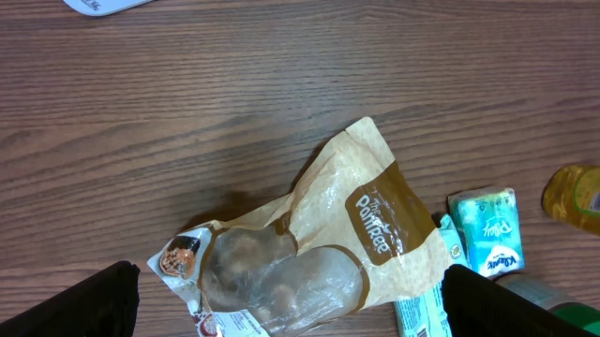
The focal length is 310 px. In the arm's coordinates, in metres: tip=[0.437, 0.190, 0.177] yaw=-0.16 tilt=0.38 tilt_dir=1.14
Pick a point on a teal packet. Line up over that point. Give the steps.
Teal packet: pixel (422, 316)
Going straight down, the gripper lands at: (277, 192)
Gap right in the picture ≈ 0.129 m
Gap up in the picture ≈ -0.109 m
Picture right, in the arm's axes = (cos(yaw), sin(yaw)) = (cos(-0.16), sin(-0.16)) = (0.987, -0.159)
Picture up, in the arm's axes = (-sin(yaw), cos(yaw)) = (0.159, 0.987)
Move = gap right × picture right + gap up × picture up = 0.129 × (0.987, -0.159) + (-0.109) × (0.159, 0.987) = (0.110, -0.128) m
Goal = tip + move = (0.437, 0.190) + (0.110, -0.128) = (0.547, 0.062) m
Distance to move = √(0.110² + (-0.128)²) = 0.169 m
Already lined up (within 0.02 m)? 0.169 ≥ 0.02, so no
